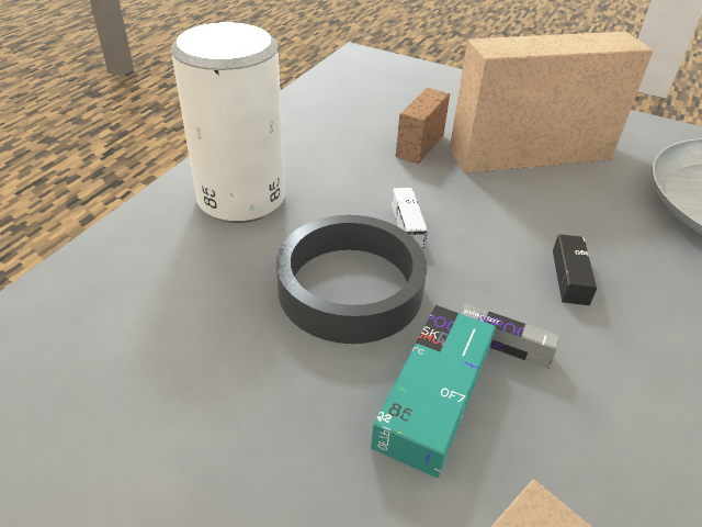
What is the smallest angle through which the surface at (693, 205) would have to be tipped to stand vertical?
90 deg.

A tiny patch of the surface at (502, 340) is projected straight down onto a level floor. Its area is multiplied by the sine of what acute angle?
0 deg.

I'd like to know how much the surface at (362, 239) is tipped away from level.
90 deg.

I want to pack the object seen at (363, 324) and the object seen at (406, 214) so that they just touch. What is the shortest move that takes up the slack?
0.3 inches.

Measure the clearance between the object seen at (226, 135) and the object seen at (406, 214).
3.2 inches.

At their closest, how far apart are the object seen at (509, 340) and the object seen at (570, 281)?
1.8 inches.

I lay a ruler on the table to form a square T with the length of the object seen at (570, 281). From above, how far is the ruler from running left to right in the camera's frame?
6 deg.

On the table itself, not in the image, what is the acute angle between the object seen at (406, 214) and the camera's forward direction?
9 deg.

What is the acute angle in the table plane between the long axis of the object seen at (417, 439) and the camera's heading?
24 deg.

